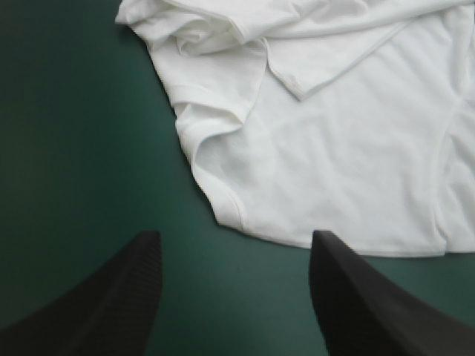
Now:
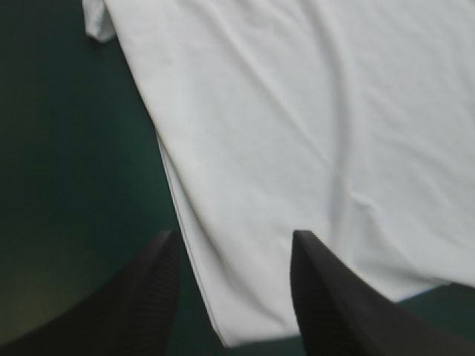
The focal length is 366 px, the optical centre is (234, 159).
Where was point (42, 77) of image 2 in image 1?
[94, 135]
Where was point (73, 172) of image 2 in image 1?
[113, 209]
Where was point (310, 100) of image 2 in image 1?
[312, 151]
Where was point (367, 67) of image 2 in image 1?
[359, 124]
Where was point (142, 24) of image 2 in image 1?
[175, 94]
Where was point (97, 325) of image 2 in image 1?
on the gripper
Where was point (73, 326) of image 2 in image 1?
on the gripper
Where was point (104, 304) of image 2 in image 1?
on the gripper
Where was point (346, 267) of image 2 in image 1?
on the gripper
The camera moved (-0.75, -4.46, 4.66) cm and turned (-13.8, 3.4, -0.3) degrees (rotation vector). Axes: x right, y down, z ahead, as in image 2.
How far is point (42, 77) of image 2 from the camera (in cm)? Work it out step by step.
In image 1: (94, 135)
Lens distortion: small
Corrected for the turn = (94, 135) rotated by (13.8, -3.4, 0.3) degrees = (61, 40)
Parallax in y = 40 - 77 = -37 px
Pixels from centre = 40 - 159 = -119 px
Depth = (focal length * move down - pixels from centre * move ahead) / parallax = (366 * (-4.46) - (-119) * 4.66) / (-37) = (-1632.36 - (-554.54)) / (-37) = -1077.82 / (-37) = 29.1 cm
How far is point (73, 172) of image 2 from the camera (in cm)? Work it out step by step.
In image 1: (113, 209)
Lens distortion: small
Corrected for the turn = (113, 209) rotated by (13.8, -3.4, 0.3) degrees = (89, 120)
Parallax in y = 120 - 172 = -52 px
Pixels from centre = 120 - 159 = -39 px
Depth = (focal length * move down - pixels from centre * move ahead) / parallax = (366 * (-4.46) - (-39) * 4.66) / (-52) = (-1632.36 - (-181.74)) / (-52) = -1450.62 / (-52) = 27.9 cm
